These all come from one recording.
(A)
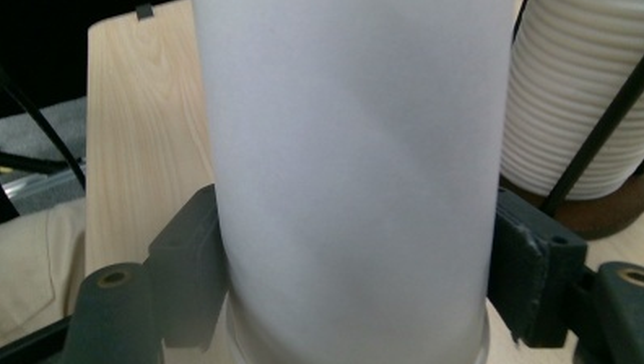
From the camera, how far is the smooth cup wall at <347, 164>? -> 5.2 cm.
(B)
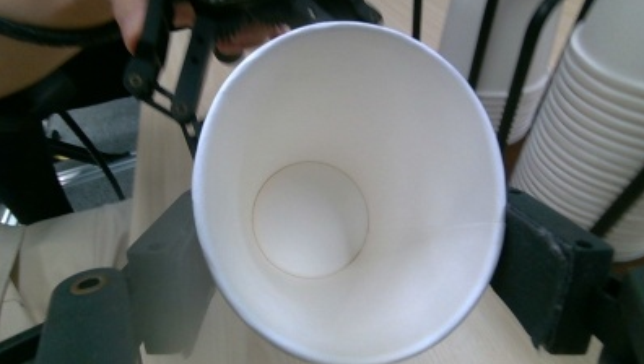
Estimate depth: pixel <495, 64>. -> 21.1 cm.
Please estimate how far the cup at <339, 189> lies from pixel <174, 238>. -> 7.9 cm.
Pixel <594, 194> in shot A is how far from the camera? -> 18.5 cm.
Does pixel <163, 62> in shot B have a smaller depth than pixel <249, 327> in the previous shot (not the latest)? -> No.
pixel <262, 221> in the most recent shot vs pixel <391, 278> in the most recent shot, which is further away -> Pixel <262, 221> in the most recent shot.
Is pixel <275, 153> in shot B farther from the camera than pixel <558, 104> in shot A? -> No.
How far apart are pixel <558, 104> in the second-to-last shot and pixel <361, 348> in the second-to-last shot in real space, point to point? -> 15.0 cm.
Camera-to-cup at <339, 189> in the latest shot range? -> 14.1 cm.
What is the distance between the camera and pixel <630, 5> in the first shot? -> 12.3 cm.
